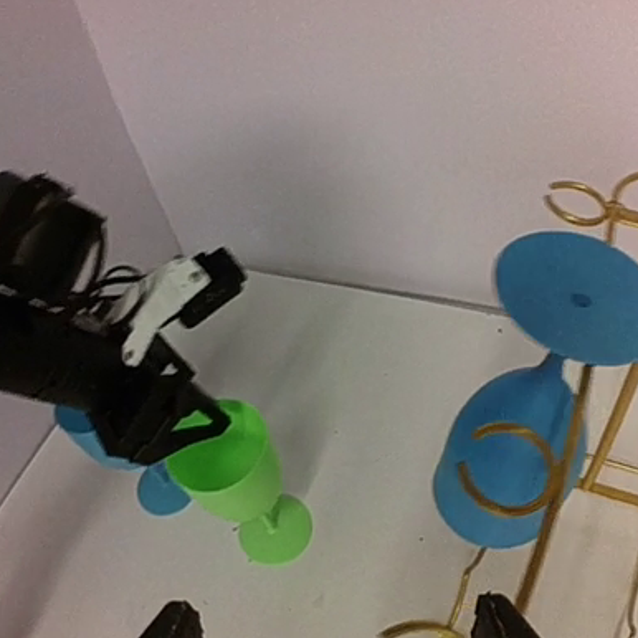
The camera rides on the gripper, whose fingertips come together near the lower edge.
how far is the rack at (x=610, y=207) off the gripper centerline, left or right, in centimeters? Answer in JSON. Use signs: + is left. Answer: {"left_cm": -13.8}
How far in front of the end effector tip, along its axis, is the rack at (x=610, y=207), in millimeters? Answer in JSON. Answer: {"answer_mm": 198}
